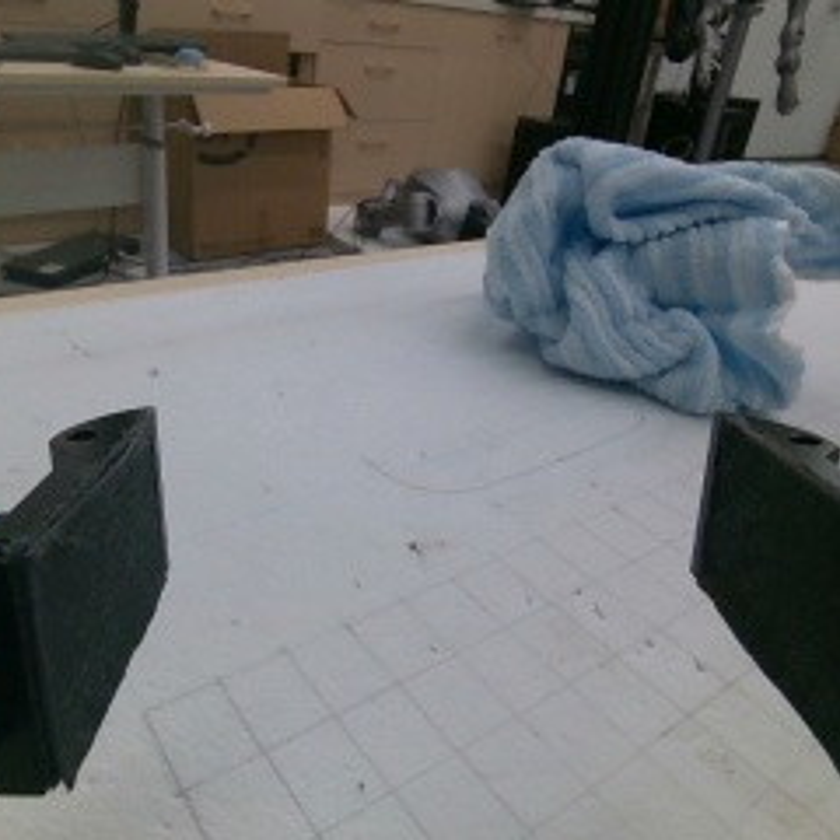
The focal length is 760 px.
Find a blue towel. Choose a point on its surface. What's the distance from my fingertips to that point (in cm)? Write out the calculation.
Where the fingertips would meet: pixel (422, 469), depth ≈ 11.4 cm
Blue towel: pixel (652, 250), depth ≈ 35.5 cm
Ahead = object depth - fingertip depth = 35.5 - 11.4 = 24.1 cm
Right of the fingertips ≈ 12.8 cm
Down from the fingertips ≈ -8.7 cm
Straight-line distance = √(ahead² + right² + down²) = √(24.1² + 12.8² + (-8.7)²) = 28.6 cm
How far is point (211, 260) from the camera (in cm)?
242.8
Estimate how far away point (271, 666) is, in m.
0.198
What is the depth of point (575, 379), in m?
0.375
